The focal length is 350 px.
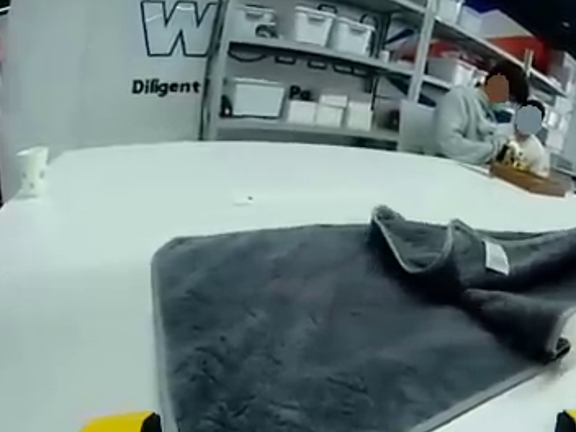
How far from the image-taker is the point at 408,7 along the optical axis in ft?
7.434

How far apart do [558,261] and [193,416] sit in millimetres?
385

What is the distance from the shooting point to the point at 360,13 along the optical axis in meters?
2.688

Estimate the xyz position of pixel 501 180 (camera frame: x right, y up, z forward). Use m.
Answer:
(0.855, 0.170, 1.218)

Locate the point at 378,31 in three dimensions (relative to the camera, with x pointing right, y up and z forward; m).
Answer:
(0.745, 1.730, 2.813)

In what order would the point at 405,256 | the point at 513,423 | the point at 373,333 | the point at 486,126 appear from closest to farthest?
the point at 513,423, the point at 373,333, the point at 405,256, the point at 486,126

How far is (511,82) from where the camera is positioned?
4.603 feet

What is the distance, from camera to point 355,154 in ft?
3.700

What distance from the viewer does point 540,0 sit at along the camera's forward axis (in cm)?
253.8

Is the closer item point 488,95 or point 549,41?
point 488,95

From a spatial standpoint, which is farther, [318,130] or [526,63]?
[526,63]

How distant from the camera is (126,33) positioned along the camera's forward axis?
212.0 cm

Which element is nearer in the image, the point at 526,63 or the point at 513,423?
the point at 513,423

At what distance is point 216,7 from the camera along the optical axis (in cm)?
229.9

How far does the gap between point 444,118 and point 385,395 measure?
155.4 centimetres

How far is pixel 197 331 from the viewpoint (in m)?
0.251

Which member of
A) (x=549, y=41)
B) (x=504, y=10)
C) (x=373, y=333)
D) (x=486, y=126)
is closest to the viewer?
(x=373, y=333)

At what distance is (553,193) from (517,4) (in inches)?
130.14

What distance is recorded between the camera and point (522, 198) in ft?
3.087

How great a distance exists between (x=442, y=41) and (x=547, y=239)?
3.412 meters

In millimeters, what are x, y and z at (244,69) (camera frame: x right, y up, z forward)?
(-378, 1160, 2577)

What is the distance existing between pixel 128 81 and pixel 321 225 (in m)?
2.438

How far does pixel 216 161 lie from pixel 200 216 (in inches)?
14.85
